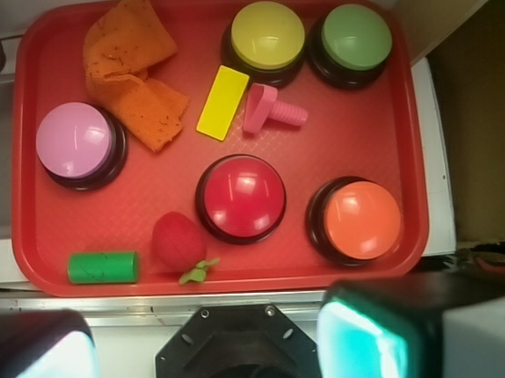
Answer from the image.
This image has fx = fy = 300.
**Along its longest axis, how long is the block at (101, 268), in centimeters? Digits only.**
7

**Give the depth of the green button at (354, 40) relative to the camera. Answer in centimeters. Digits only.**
28

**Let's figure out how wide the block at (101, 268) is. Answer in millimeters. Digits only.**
28

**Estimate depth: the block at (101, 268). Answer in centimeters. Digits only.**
27

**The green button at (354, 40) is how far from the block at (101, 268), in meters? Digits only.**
0.33

